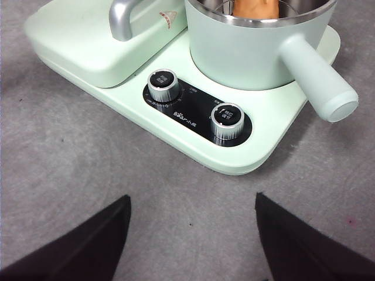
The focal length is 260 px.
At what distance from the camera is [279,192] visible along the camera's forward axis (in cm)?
29.3

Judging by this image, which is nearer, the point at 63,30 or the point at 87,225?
the point at 87,225

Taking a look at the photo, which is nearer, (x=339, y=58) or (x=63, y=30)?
(x=63, y=30)

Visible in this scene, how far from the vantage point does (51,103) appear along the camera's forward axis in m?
0.387

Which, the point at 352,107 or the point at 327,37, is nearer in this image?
the point at 352,107

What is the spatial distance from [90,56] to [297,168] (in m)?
0.269

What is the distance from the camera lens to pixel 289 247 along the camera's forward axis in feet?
0.286

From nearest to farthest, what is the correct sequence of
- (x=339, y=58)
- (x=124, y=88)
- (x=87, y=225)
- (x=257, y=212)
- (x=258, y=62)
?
(x=87, y=225), (x=257, y=212), (x=258, y=62), (x=124, y=88), (x=339, y=58)

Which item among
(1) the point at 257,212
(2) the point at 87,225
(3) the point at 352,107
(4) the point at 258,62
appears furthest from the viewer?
(4) the point at 258,62

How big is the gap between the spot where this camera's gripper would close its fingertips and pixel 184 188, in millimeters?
181

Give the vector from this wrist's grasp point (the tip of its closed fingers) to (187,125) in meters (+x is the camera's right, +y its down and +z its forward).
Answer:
(-0.006, -0.045, 0.157)

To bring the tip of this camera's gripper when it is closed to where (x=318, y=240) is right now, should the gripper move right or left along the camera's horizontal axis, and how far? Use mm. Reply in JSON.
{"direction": "right", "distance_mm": 37}

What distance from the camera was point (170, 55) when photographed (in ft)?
1.125

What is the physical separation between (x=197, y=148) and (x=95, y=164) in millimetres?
141

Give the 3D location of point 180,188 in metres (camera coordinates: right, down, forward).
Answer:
(-0.014, 0.056, 0.302)

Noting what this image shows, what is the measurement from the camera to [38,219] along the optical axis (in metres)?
0.292

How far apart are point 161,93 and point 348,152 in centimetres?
23.0

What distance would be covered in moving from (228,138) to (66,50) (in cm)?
21.6

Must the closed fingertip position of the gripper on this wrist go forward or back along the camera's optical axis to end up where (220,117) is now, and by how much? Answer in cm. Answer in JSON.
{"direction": "forward", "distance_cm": 13.7}

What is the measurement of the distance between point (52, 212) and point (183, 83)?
208 mm

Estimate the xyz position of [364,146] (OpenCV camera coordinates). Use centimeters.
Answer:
(20.6, 0.8, 31.6)

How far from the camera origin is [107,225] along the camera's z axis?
0.096 metres

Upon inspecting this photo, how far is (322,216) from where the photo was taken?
0.905ft

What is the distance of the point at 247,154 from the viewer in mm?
258

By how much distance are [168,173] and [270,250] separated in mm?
218

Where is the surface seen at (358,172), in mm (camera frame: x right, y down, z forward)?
(187, 37, 300)

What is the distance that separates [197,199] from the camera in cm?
29.4
